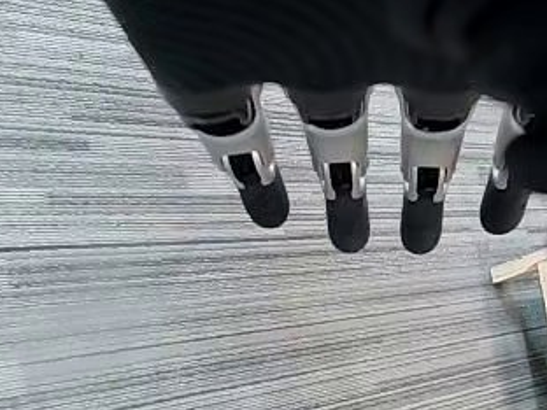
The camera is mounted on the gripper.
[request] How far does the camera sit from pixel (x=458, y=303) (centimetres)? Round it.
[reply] Roughly 68 centimetres
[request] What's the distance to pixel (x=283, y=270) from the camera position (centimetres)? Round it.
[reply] Roughly 62 centimetres
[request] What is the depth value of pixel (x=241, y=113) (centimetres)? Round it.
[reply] Roughly 13 centimetres
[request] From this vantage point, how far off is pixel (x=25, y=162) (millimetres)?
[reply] Roughly 584 millimetres
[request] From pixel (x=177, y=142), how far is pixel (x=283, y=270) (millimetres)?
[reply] Roughly 169 millimetres
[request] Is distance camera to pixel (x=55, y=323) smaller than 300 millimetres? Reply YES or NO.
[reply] NO
